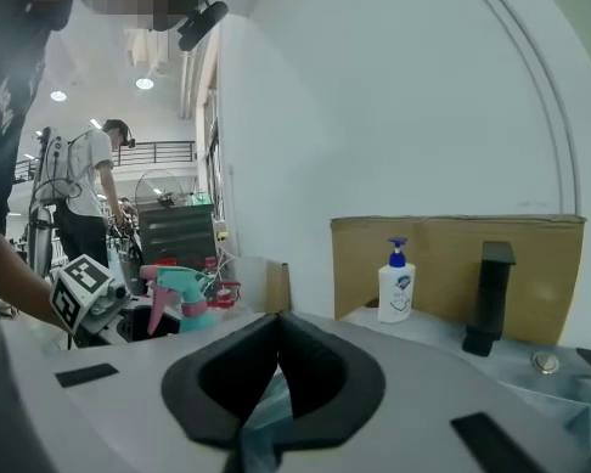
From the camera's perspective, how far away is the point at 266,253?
3.904 ft

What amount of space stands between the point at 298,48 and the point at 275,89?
0.842 ft

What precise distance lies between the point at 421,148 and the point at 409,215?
155 millimetres

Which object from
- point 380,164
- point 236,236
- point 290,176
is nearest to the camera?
point 380,164

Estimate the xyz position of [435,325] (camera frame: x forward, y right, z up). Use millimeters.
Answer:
(307, 278, -180)

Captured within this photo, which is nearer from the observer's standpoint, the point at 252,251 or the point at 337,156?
the point at 337,156

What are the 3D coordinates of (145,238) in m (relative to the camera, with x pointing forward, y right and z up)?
(0.937, -0.920, -0.034)

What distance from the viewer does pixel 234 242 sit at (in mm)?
1881

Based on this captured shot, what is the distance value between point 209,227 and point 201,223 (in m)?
0.065

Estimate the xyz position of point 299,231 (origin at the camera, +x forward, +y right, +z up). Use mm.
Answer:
(820, 19, 21)

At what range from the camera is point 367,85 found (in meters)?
0.401

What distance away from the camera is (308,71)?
0.565 metres

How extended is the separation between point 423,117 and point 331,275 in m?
0.560

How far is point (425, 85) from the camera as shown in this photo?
28.8cm

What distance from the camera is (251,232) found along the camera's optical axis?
141.0cm

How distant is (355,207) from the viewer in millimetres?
535

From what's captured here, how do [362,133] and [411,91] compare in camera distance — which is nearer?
[411,91]

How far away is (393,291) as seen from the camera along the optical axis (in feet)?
1.086

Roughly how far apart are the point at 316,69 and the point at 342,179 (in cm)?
43.7

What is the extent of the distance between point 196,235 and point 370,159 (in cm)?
108.3

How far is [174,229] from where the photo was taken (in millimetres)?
1031

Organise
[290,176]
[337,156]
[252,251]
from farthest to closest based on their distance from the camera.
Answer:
[252,251], [290,176], [337,156]

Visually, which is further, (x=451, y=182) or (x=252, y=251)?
(x=252, y=251)
